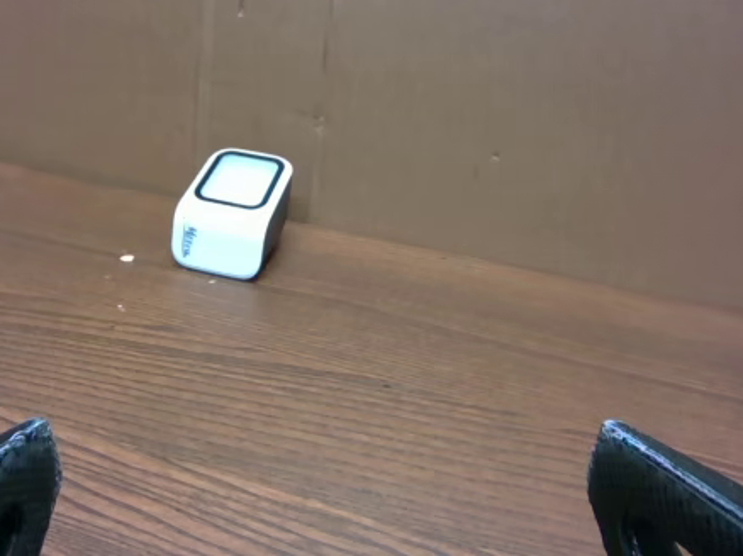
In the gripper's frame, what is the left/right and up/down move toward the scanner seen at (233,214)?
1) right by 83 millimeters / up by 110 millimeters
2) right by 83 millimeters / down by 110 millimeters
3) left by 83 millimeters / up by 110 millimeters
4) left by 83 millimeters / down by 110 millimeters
4
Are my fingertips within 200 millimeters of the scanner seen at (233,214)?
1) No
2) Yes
1
